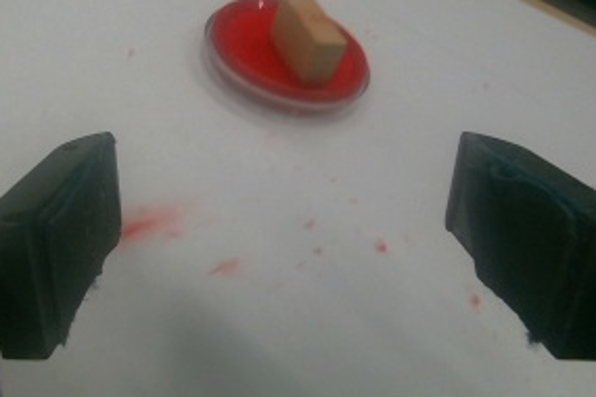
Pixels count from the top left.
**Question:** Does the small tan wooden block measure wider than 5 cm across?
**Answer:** nope

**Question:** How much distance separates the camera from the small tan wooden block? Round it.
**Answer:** 18 cm

